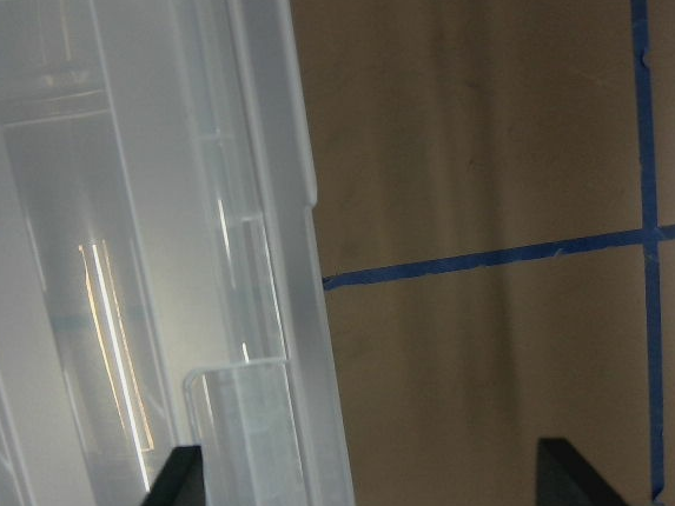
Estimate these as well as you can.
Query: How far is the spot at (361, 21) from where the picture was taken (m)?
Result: approx. 0.340 m
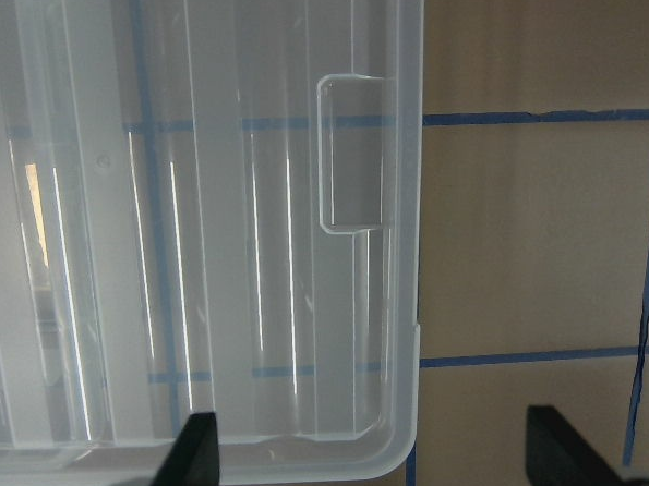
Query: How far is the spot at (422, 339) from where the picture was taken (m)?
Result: approx. 0.508 m
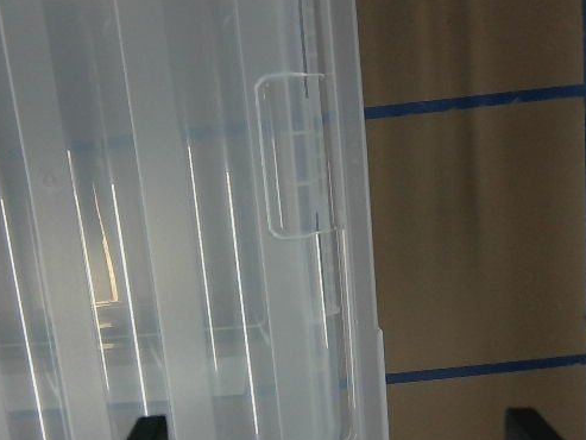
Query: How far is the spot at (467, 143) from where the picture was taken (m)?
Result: approx. 0.467 m
